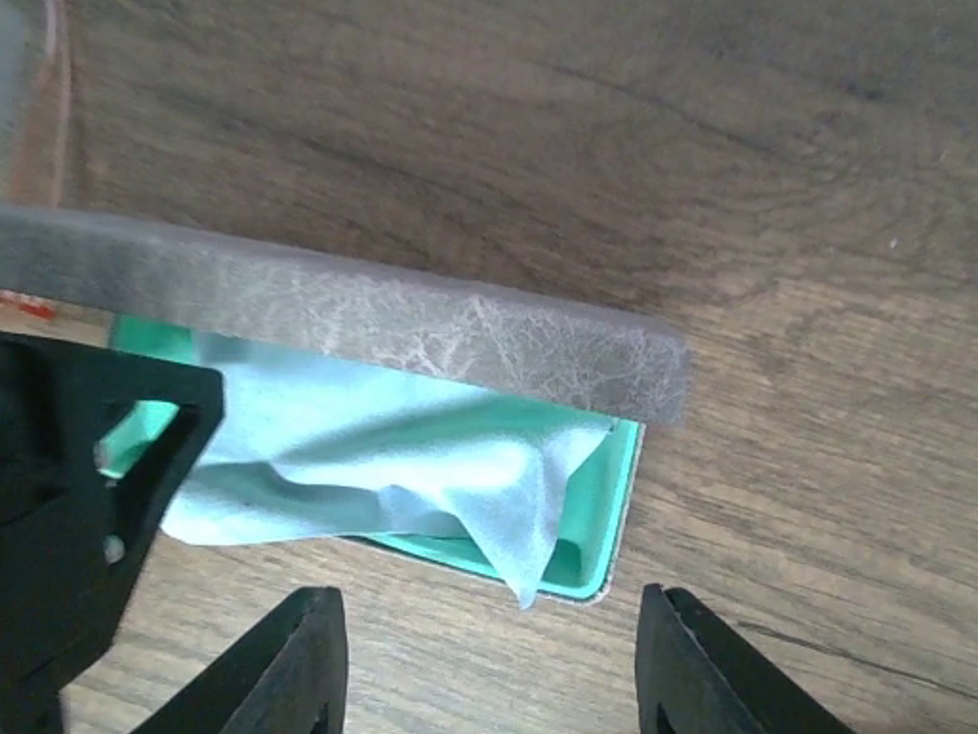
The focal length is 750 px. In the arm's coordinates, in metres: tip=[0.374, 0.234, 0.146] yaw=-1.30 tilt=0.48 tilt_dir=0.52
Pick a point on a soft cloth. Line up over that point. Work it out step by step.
Soft cloth: pixel (326, 445)
Spot straight below the gripper: (540, 506)
Offset right in the image ≈ -0.062 m
Offset up in the image ≈ 0.014 m
Image right, in the arm's axes = (cos(yaw), sin(yaw)) = (cos(-1.30), sin(-1.30)) = (0.267, -0.964)
Image up, in the arm's axes = (-sin(yaw), cos(yaw)) = (0.964, 0.267)
Move = offset right · image right + offset up · image up = -0.062 · (0.267, -0.964) + 0.014 · (0.964, 0.267) = (-0.003, 0.064) m
Goal = tip + move = (0.374, 0.234) + (-0.003, 0.064) = (0.371, 0.298) m
Distance to move = √((-0.003)² + 0.064²) = 0.064 m
Lined up before the move (within 0.02 m)? 0.064 ≥ 0.02, so no
